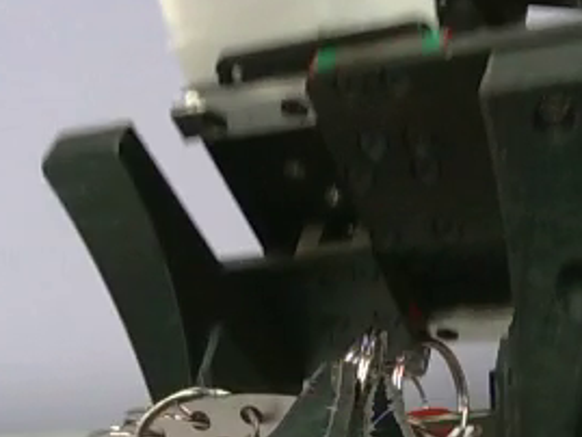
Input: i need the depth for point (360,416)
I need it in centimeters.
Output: about 11.6 centimeters
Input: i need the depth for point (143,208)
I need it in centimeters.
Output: about 19.5 centimeters
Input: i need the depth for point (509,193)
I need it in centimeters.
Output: about 15.9 centimeters
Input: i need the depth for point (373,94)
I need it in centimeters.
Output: about 17.6 centimeters
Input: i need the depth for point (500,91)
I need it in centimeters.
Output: about 15.1 centimeters
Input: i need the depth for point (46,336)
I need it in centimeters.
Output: about 83.2 centimeters
